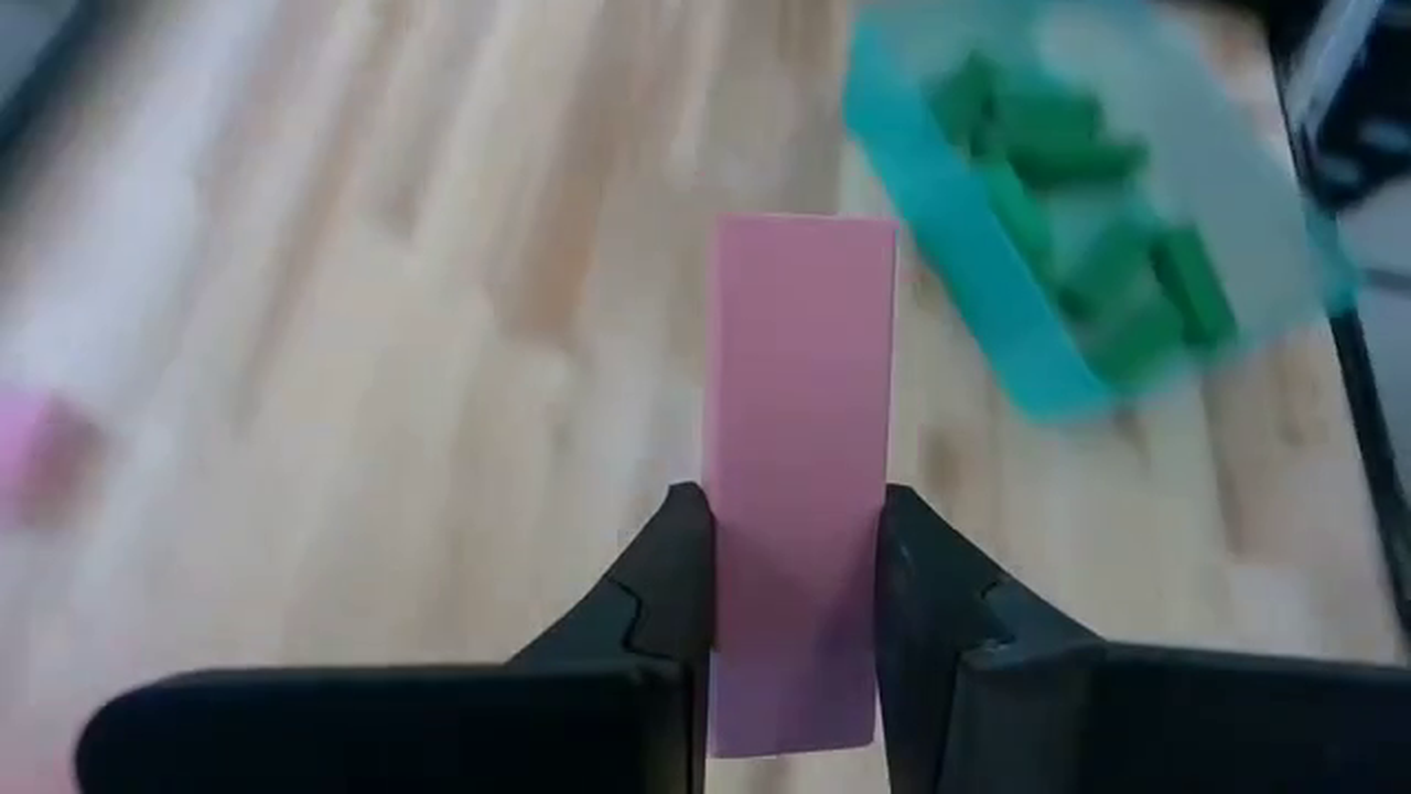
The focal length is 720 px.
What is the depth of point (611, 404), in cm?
35.1
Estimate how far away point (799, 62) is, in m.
0.452
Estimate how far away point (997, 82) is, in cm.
45.2
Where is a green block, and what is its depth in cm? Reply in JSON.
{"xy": [1182, 265], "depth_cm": 41.2}
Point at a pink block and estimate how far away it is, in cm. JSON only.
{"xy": [801, 334], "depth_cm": 9.3}
